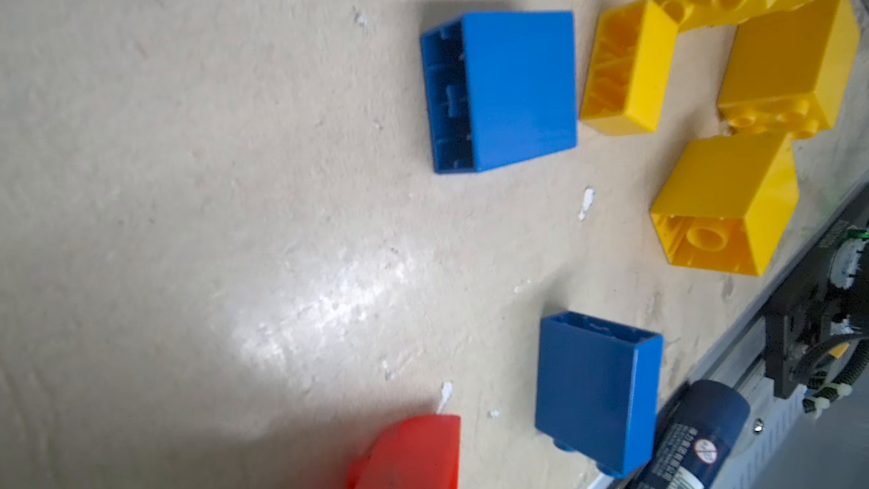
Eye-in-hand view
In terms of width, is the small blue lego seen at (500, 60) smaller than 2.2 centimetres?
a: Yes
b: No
b
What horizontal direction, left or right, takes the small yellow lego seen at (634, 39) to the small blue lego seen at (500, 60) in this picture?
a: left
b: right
a
